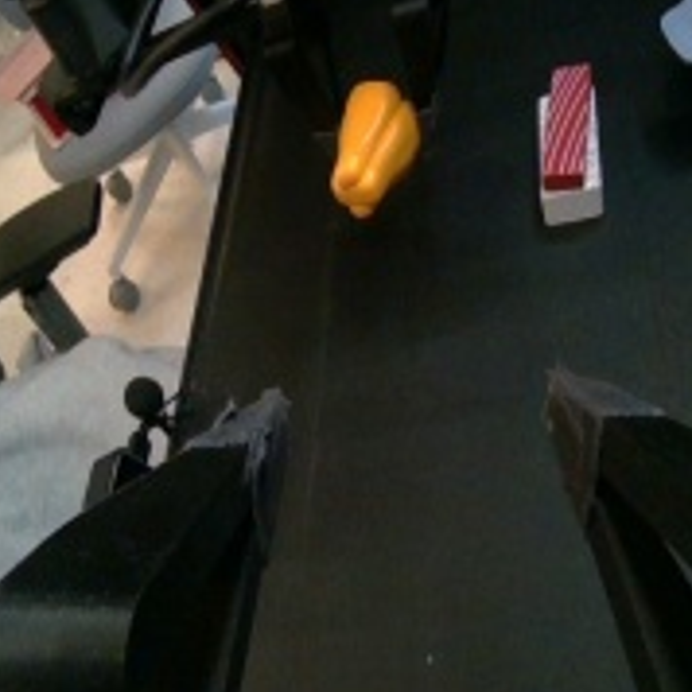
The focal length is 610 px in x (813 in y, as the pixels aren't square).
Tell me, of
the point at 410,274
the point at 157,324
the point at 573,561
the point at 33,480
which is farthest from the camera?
the point at 157,324

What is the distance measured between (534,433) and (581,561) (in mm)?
56

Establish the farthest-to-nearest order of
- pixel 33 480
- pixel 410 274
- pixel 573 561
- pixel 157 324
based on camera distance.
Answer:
pixel 157 324, pixel 33 480, pixel 410 274, pixel 573 561

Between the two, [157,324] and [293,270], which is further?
[157,324]

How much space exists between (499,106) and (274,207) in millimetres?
179

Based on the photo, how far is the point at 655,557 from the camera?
9.3 centimetres

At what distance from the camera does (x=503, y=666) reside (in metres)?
0.273

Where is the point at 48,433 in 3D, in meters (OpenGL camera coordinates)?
(-0.264, -0.058, -0.563)

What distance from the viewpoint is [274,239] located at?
18.26 inches

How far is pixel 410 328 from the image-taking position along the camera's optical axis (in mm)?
377

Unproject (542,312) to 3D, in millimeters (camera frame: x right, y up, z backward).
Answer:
(113, 14, -343)

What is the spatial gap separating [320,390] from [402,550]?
0.100 metres

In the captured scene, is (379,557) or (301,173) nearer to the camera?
(379,557)

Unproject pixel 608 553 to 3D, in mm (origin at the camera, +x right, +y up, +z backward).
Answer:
(44, -26, -98)

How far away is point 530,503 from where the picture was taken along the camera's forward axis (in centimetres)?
30.0

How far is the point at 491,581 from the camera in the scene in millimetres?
292

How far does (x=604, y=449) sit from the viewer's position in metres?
0.095

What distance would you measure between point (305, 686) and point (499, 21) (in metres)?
0.384

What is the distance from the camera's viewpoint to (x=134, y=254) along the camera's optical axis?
5.692 ft

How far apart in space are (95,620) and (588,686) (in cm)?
24.8

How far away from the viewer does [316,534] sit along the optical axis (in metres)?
0.344

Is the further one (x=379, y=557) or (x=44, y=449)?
(x=44, y=449)

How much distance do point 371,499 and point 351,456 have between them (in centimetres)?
2.5
